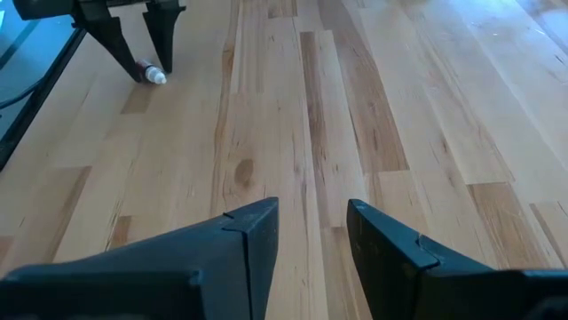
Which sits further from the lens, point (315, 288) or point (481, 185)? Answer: point (481, 185)
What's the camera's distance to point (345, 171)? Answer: about 268mm
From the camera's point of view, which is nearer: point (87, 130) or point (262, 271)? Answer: point (262, 271)
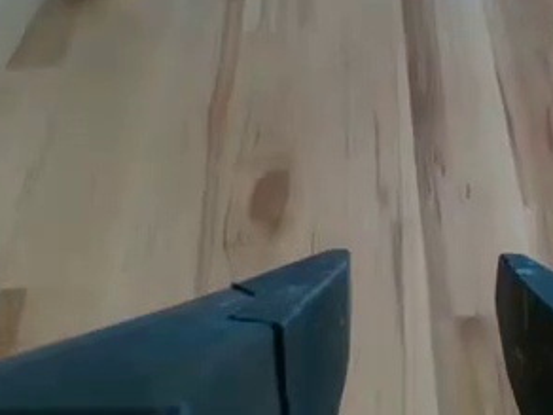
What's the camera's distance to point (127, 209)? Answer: about 287mm
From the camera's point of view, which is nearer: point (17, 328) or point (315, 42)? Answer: point (17, 328)
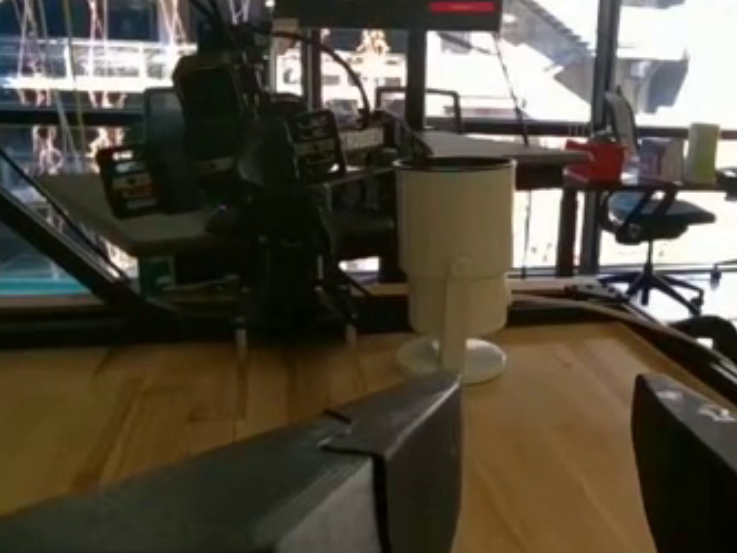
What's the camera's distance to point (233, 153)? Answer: about 599mm
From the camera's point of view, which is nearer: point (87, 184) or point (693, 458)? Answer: point (693, 458)
